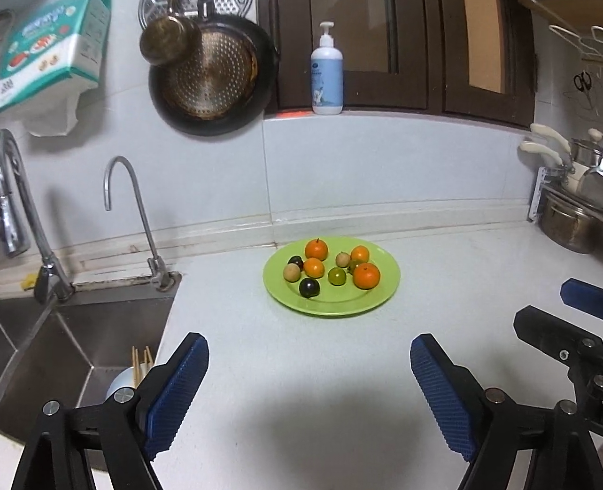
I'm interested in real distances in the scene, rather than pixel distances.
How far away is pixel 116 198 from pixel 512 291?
0.777 meters

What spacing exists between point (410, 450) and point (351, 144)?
19.72 inches

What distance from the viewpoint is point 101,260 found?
0.542m

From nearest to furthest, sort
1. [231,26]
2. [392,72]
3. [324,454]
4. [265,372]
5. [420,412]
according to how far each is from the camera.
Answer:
[324,454] < [420,412] < [265,372] < [231,26] < [392,72]

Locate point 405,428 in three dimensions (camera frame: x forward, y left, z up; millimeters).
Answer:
(233, -104, -183)

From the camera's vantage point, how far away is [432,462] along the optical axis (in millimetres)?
193

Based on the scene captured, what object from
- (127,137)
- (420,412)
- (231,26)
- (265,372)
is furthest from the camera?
(127,137)

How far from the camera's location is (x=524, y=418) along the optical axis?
0.175 ft

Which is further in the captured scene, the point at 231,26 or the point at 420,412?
the point at 231,26

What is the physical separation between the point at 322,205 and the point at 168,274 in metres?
0.332

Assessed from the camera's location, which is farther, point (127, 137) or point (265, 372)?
point (127, 137)

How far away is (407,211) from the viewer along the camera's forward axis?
596mm

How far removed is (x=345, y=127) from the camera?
0.508 meters

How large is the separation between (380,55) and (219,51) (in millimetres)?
350

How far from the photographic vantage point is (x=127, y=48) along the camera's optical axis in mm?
367

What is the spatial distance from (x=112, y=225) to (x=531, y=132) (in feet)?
3.592

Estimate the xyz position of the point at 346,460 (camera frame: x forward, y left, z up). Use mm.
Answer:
(211, -40, -198)

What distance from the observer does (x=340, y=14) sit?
1.530 ft

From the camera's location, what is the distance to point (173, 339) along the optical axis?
362mm

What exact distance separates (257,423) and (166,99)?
0.489 meters

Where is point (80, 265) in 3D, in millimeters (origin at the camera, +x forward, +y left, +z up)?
(537, 527, -42)

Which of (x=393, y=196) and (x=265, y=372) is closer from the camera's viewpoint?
(x=265, y=372)

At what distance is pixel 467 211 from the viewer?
0.611 m
